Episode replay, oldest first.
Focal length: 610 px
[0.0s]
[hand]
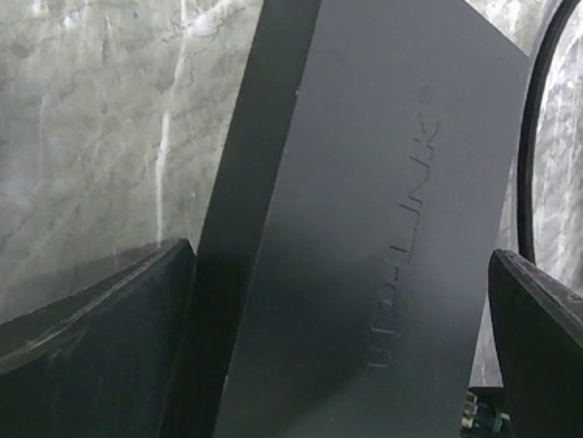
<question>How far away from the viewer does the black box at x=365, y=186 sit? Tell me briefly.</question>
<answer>159 millimeters.</answer>
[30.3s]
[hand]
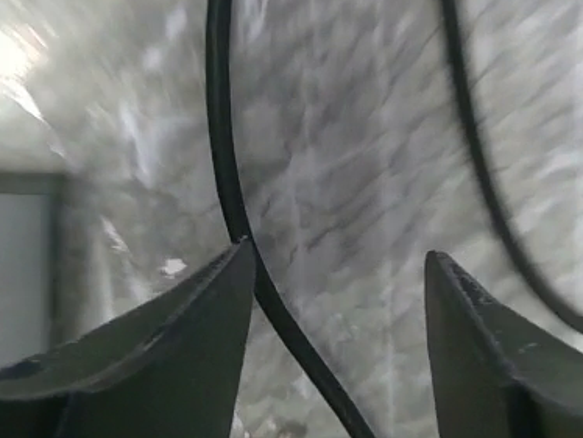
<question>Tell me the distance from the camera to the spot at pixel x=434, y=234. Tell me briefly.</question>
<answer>The camera is 193 millimeters from the spot at pixel x=434, y=234.</answer>
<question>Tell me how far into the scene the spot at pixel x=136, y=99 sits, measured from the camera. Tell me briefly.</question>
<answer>Roughly 162 millimeters.</answer>
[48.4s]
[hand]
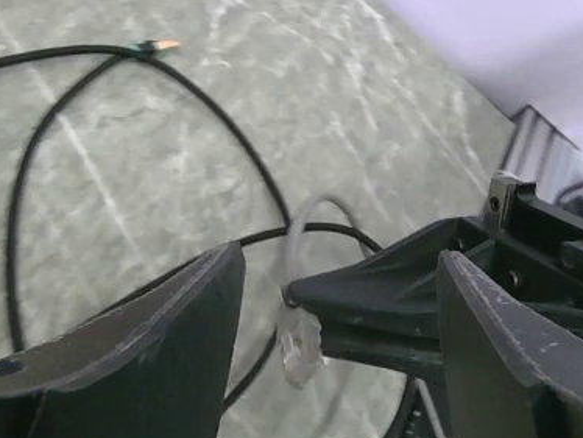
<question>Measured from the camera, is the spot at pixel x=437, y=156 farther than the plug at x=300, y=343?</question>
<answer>Yes.</answer>
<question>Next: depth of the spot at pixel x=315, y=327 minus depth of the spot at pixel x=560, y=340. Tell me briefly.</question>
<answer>Roughly 121 millimeters.</answer>
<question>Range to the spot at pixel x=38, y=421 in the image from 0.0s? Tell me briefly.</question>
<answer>87 millimeters, roughly.</answer>
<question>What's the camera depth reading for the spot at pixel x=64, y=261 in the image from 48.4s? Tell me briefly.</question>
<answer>Roughly 395 millimeters from the viewpoint.</answer>
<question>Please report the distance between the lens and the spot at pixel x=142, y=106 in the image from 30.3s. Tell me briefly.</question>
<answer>It's roughly 163 millimeters from the lens.</answer>
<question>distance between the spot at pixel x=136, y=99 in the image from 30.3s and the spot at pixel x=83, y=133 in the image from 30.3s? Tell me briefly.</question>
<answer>16 millimeters</answer>
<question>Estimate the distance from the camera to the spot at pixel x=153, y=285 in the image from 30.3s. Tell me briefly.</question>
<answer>Its depth is about 175 millimeters.</answer>
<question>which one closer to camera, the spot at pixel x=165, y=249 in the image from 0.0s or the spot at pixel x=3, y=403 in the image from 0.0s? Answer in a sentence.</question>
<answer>Pretty sure it's the spot at pixel x=3, y=403 in the image from 0.0s.</answer>
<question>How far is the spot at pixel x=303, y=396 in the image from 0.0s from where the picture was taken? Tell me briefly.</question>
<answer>Its depth is about 152 millimeters.</answer>
